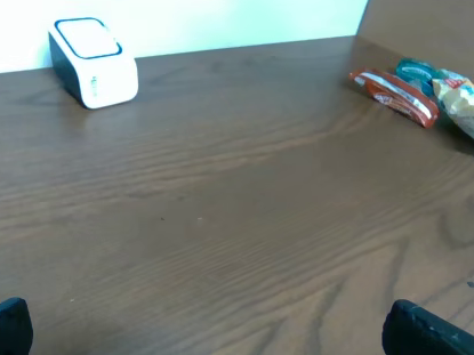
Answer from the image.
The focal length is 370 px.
How much is the width of the packet located at (386, 87)? Answer: Around 46 millimetres
What does the packet located at (386, 87) measure lengthwise? Answer: Around 157 millimetres
Compute the depth of the packet located at (386, 87) in camera coordinates. Answer: Around 622 millimetres
